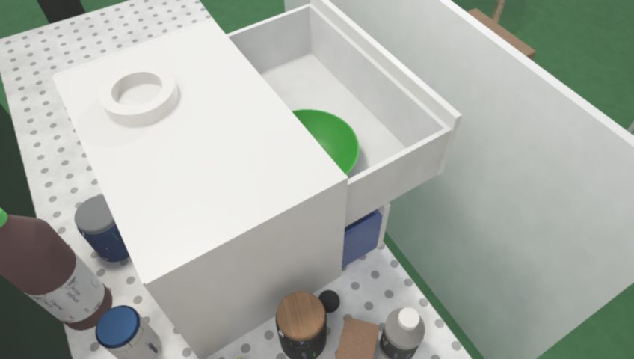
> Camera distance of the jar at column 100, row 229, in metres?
0.799
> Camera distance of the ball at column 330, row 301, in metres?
0.797
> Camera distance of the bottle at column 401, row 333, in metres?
0.690
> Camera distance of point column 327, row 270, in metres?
0.809
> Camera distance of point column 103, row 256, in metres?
0.865
